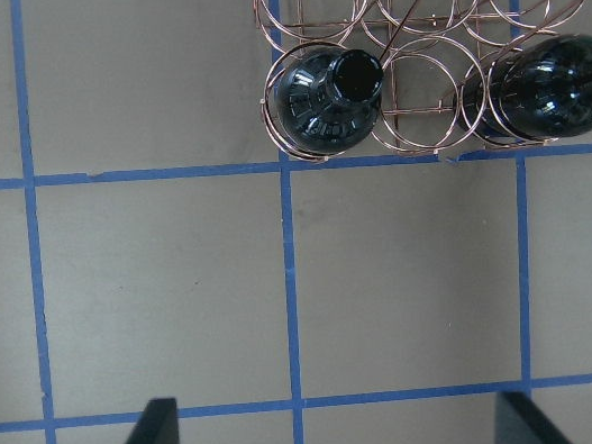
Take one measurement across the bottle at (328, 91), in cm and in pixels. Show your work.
Real size ≈ 7.2 cm
Edges: (323, 154), (332, 47)
Size in the image = √((332 − 323)² + (154 − 47)²) = 107 px
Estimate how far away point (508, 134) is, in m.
0.419
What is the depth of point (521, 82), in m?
0.378
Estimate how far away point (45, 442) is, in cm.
51.4
